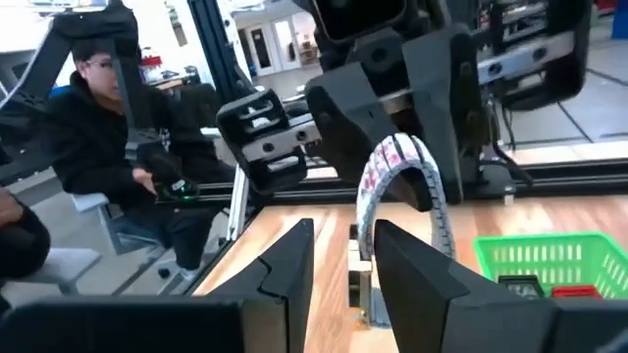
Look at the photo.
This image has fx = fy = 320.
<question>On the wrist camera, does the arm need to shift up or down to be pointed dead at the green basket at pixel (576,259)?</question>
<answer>down</answer>
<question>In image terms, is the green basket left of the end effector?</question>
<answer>no</answer>
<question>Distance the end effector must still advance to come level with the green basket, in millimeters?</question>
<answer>161</answer>
